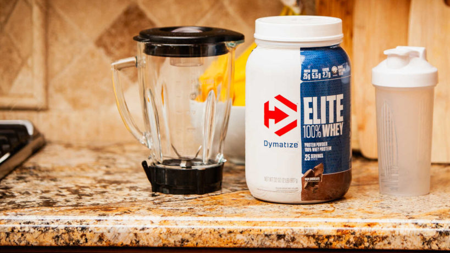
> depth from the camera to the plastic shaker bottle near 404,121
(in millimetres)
Close to 1344mm.
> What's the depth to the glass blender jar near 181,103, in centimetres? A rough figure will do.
The camera is 138cm from the glass blender jar near 181,103.
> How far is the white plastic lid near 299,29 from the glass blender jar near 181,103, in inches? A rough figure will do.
Approximately 9in.
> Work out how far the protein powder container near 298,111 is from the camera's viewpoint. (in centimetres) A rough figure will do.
Somewhere near 128cm.
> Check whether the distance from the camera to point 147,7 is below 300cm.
Yep
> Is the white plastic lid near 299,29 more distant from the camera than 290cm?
Nope
